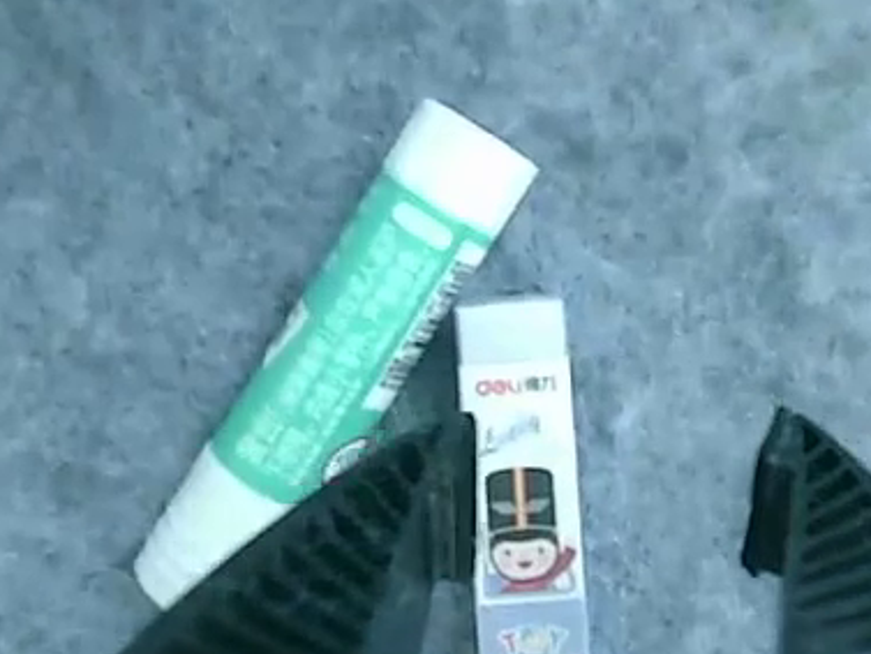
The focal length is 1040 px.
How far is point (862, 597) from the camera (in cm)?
9.5
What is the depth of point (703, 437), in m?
0.16
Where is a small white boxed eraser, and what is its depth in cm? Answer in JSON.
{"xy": [525, 534], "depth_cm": 14.2}
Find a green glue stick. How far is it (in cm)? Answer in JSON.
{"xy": [352, 350], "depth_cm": 14.7}
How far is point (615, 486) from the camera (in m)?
0.16
